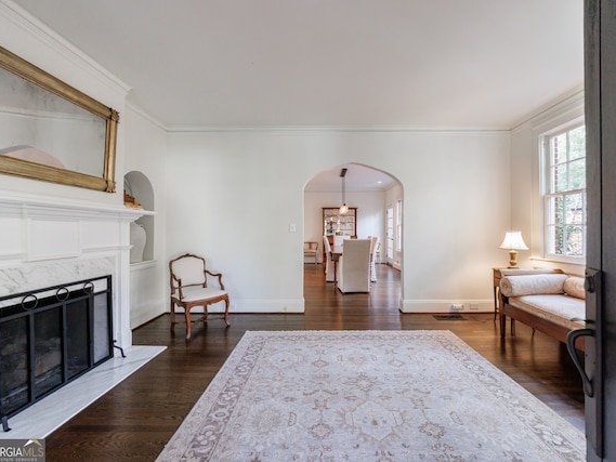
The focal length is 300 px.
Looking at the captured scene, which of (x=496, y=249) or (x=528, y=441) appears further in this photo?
(x=496, y=249)

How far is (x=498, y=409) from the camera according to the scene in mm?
1898

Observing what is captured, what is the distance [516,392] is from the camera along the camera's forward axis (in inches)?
81.9

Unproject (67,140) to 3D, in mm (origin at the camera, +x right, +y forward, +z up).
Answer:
(-1844, 2375, 700)

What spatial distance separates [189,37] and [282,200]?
2.22m

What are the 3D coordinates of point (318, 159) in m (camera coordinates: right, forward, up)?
(0.16, 4.13, 1.00)

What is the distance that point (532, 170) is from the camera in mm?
3586

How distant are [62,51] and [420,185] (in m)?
3.95

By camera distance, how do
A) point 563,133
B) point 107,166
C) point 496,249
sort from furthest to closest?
point 496,249 > point 563,133 > point 107,166

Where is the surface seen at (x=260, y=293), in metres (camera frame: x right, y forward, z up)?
(-0.66, 4.18, -0.88)

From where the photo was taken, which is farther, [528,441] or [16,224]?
[16,224]

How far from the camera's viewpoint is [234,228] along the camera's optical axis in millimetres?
4196

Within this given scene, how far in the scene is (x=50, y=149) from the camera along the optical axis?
2.24 metres

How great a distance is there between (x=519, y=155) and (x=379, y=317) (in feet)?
9.44

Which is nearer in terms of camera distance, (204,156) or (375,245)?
(204,156)

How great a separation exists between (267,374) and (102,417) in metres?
1.10

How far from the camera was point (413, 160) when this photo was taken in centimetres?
408

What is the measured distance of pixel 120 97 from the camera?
3.03 metres

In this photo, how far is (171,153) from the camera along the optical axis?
13.8 feet

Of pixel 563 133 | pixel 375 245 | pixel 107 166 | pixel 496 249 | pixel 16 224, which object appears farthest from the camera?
pixel 375 245

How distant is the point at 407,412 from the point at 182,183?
3.81 metres

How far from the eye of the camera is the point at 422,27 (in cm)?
209

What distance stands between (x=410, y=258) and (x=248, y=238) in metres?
2.30
